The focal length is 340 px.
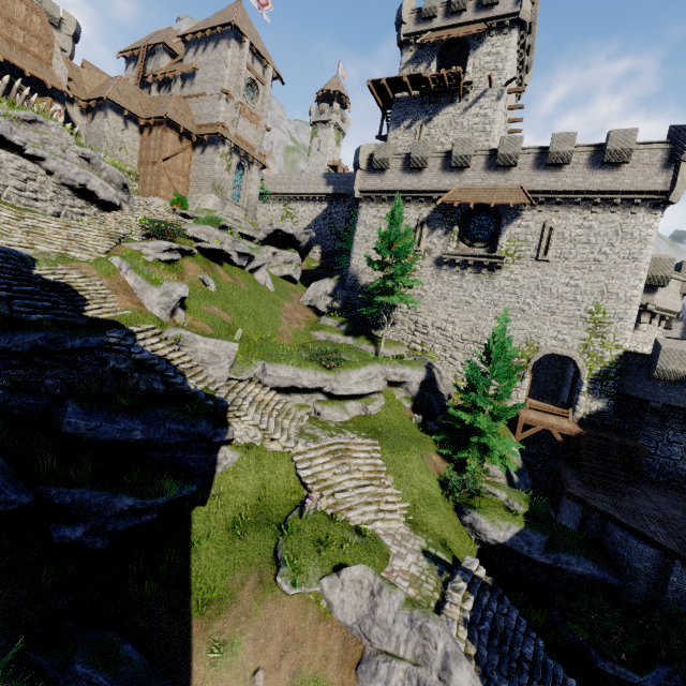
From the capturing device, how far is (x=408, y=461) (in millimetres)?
15352

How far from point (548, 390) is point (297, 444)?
2458 cm

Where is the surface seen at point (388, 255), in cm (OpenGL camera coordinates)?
(301, 577, -2264)

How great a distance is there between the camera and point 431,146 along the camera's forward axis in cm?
2503

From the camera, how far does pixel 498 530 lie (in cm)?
1366

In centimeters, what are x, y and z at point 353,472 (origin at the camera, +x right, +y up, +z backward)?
(42, -538, -1430)

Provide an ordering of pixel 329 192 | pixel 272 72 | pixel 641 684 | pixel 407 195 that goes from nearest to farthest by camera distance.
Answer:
pixel 641 684 → pixel 407 195 → pixel 272 72 → pixel 329 192

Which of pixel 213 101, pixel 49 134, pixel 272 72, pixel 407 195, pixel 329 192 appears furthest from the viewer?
pixel 329 192

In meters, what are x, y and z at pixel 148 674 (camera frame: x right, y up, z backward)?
(-3.93, -6.71, -6.93)

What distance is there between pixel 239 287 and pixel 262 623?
61.1 ft

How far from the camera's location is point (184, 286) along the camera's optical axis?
16188 millimetres

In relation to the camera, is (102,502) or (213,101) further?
(213,101)

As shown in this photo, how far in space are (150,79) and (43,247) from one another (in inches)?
1148

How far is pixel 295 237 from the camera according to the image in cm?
3462

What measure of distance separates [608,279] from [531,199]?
22.4ft

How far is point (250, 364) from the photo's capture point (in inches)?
645

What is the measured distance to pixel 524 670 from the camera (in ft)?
31.0

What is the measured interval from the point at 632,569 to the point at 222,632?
588 inches

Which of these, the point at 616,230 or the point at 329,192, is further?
the point at 329,192

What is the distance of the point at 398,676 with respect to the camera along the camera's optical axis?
7.76 metres

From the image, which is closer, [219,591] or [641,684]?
[219,591]

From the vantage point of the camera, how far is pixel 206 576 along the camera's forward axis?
32.2 feet

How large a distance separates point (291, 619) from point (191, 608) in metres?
2.66
